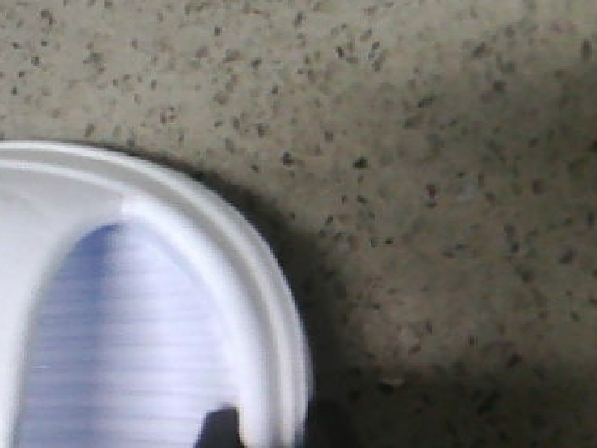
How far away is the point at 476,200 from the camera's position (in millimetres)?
137

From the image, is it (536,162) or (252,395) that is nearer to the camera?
(252,395)

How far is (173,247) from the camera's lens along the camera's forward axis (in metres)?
0.13

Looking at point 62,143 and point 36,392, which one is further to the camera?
point 62,143

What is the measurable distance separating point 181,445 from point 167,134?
6.2 cm

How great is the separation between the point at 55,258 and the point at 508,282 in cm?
7.8

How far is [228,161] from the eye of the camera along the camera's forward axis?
0.15 m

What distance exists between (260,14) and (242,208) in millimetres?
39

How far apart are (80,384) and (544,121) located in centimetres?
9.3

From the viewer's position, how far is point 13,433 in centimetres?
12.2

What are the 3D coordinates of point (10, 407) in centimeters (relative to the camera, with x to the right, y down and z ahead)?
(-4.7, 3.0, 12.2)

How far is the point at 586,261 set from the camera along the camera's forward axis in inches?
5.15

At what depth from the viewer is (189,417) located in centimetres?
12.8

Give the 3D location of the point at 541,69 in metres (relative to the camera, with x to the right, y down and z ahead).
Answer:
(0.043, -0.027, 0.138)

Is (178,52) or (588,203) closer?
(588,203)

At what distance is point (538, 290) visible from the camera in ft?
0.43

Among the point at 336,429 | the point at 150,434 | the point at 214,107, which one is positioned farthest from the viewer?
the point at 214,107

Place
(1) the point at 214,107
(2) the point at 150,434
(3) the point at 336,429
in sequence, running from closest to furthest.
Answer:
(3) the point at 336,429, (2) the point at 150,434, (1) the point at 214,107

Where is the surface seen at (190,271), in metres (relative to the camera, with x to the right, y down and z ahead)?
(-0.018, 0.008, 0.125)

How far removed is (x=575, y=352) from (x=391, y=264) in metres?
0.03

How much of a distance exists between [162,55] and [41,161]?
1.27 inches

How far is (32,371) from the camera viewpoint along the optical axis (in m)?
0.13

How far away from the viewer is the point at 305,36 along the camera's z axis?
5.92 inches
